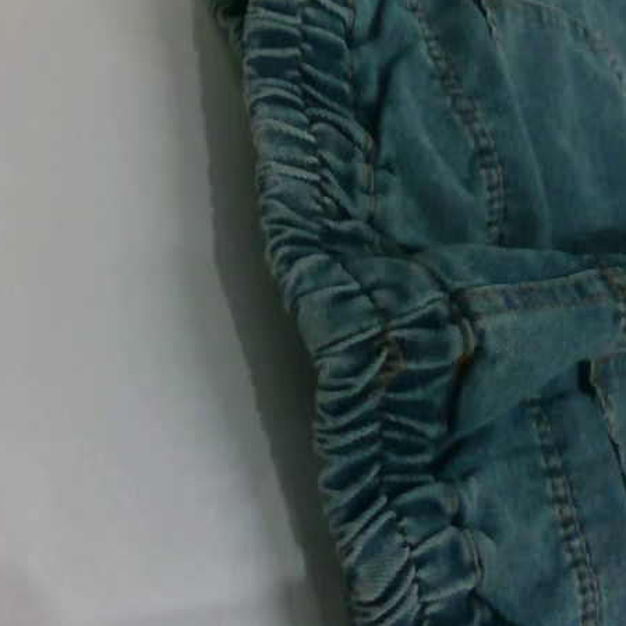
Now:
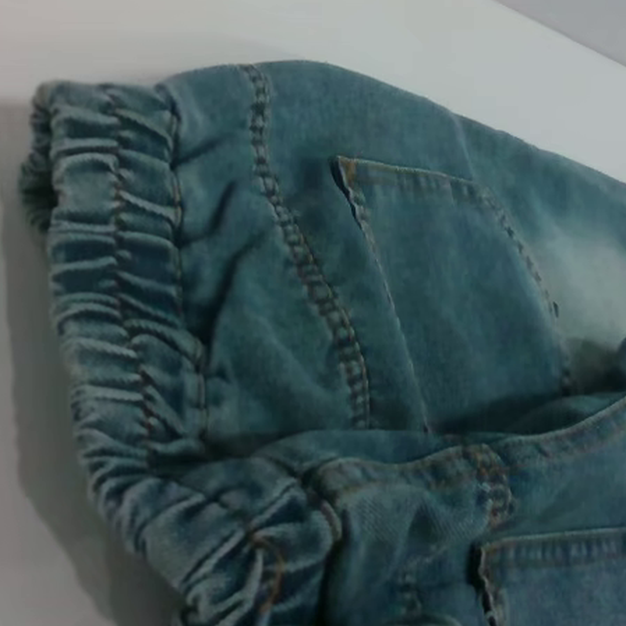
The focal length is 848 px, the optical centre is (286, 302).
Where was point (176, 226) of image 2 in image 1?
[348, 27]
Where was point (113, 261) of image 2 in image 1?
[298, 52]
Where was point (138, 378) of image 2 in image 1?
[316, 161]
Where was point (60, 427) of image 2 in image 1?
[246, 201]
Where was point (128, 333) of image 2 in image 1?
[309, 120]
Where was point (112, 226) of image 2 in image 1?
[298, 19]
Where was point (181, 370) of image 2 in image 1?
[354, 158]
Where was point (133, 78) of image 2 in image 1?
out of view
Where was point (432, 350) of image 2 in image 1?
[551, 176]
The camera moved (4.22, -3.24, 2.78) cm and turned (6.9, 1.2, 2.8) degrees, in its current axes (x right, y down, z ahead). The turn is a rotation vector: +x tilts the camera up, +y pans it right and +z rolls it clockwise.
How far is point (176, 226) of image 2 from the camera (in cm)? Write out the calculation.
In image 1: (348, 27)
Lens distortion: small
With the camera's turn undone = (348, 27) rotated by (-6.9, -1.2, -2.8) degrees = (318, 134)
Disparity in x = 318 - 176 = 142 px
Pixels from centre = 318 - 286 = 32 px
Depth = (focal length × move right - pixels from centre × move ahead) / disparity = (848 × 4.22 - 32 × 2.78) / 142 = (3578.56 - 88.96) / 142 = 3489.6 / 142 = 24.6 cm
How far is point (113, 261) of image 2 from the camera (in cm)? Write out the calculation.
In image 1: (298, 52)
Lens distortion: small
With the camera's turn undone = (298, 52) rotated by (-6.9, -1.2, -2.8) degrees = (271, 160)
Disparity in x = 271 - 113 = 158 px
Pixels from centre = 271 - 286 = -15 px
Depth = (focal length × move right - pixels from centre × move ahead) / disparity = (848 × 4.22 - (-15) × 2.78) / 158 = (3578.56 - (-41.7)) / 158 = 3620.26 / 158 = 22.9 cm
